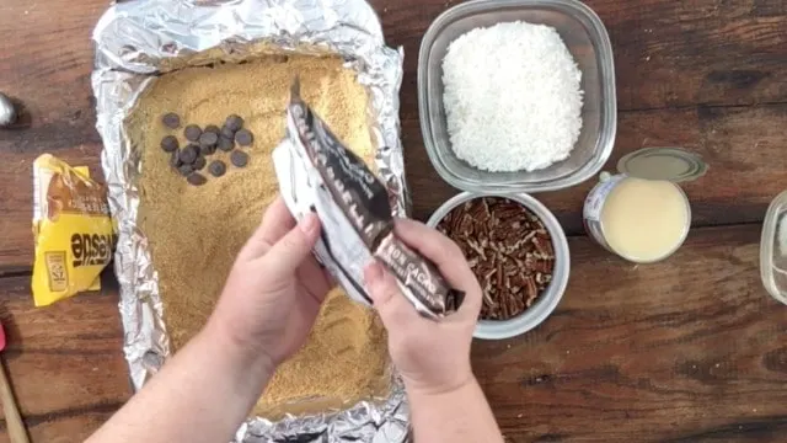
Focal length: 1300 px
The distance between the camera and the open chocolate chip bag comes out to 89.9 cm.
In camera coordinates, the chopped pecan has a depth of 112.7 cm.
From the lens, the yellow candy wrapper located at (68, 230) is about 105.3 cm away.
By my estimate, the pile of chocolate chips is 111.2 cm from the camera.
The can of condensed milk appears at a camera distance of 112.3 cm.
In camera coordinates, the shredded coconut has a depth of 109.2 cm.
